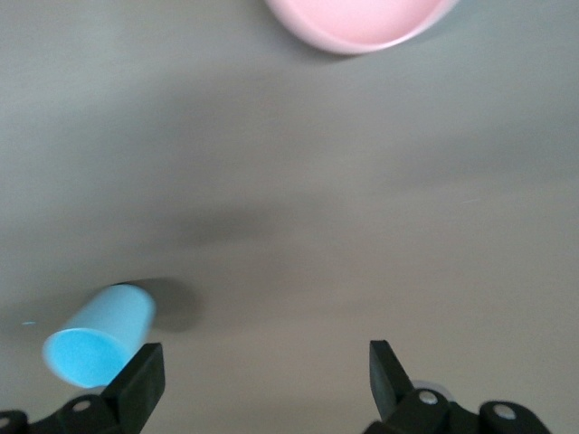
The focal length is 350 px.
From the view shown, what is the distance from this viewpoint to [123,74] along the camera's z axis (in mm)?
294

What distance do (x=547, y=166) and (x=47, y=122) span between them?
455 mm

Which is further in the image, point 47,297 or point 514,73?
point 47,297

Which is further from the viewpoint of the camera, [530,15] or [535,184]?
[535,184]

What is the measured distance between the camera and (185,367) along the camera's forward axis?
17.52 inches

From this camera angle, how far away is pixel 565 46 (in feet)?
0.896

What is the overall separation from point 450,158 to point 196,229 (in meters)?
0.253

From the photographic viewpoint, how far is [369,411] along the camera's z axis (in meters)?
0.465

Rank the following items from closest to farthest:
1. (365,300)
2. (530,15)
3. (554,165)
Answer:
(530,15) → (554,165) → (365,300)

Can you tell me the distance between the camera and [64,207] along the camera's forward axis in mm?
347

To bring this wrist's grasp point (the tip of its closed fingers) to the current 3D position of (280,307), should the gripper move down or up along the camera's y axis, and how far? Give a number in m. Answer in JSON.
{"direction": "down", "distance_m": 0.042}

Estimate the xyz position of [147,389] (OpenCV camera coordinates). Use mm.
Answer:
(-55, 65, 131)

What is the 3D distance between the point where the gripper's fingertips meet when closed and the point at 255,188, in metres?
0.195

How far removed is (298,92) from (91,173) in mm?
210

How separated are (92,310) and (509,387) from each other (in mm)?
494

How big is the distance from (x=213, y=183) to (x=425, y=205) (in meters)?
0.204

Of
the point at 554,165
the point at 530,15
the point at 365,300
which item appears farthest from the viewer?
the point at 365,300

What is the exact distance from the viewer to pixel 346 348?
42.0 centimetres

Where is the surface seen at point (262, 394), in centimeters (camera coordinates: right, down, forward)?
(-3.8, 23.4, 46.2)

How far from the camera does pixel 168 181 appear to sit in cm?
33.5

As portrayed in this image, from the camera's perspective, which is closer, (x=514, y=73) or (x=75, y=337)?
(x=514, y=73)

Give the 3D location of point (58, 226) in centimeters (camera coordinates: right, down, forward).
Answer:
(-24.0, 0.8, 35.6)

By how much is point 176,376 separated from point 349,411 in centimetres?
23.4

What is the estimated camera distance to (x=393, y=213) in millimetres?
341

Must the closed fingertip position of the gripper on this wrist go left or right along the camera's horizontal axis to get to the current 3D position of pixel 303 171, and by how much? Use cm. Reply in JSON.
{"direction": "right", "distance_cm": 2.2}

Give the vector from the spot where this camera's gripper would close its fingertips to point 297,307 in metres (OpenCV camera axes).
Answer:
(0.017, 0.042, 0.233)

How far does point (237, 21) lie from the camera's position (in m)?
0.273
